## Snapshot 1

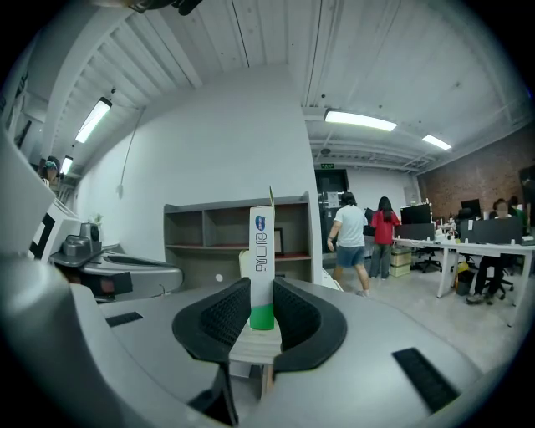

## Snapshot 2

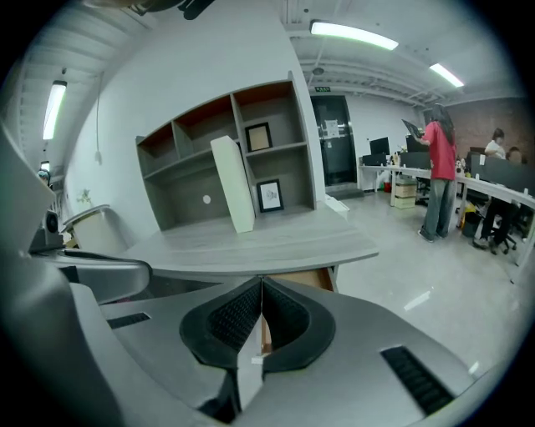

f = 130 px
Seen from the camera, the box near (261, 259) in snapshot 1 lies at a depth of 10.4 cm.
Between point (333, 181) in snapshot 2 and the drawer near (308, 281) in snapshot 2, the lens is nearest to the drawer near (308, 281) in snapshot 2.
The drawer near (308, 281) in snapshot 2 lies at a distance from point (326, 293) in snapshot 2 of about 30.2 cm.
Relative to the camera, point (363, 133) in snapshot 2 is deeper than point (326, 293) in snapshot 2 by 231.7 cm.
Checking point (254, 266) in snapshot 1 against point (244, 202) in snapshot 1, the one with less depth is point (254, 266) in snapshot 1.
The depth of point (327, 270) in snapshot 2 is 29.2 cm.
